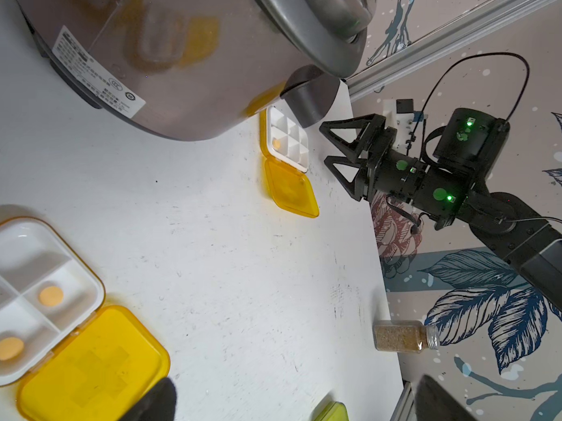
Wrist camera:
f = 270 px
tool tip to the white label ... 19.5 cm
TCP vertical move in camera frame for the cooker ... up
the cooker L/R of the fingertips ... left
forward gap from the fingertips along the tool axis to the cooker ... 12.9 cm
